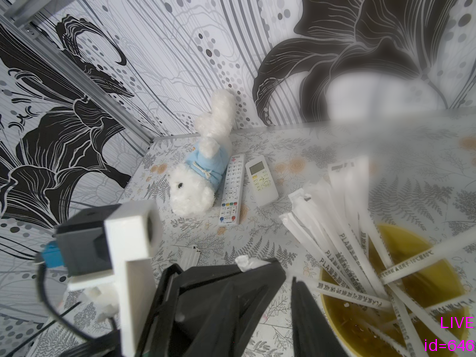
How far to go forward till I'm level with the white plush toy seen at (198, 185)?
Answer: approx. 330 millimeters
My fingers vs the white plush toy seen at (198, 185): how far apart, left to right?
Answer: 151 millimeters left
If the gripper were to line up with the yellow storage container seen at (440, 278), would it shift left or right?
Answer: right
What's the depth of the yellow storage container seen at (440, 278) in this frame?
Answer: approx. 186 millimeters
